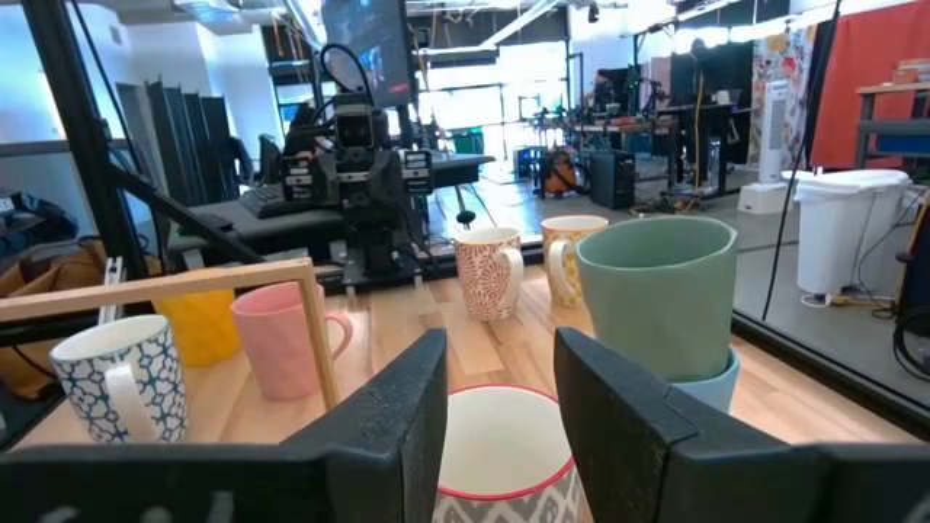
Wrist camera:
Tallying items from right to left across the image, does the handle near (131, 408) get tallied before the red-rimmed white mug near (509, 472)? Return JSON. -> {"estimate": "no"}
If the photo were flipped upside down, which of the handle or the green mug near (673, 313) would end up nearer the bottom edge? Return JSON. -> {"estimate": "the green mug"}
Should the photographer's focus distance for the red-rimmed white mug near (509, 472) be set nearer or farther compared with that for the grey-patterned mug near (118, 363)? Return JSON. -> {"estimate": "nearer"}
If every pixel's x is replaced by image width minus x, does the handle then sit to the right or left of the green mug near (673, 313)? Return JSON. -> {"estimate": "right"}
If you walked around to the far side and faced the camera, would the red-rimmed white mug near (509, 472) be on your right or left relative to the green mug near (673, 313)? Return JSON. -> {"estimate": "right"}
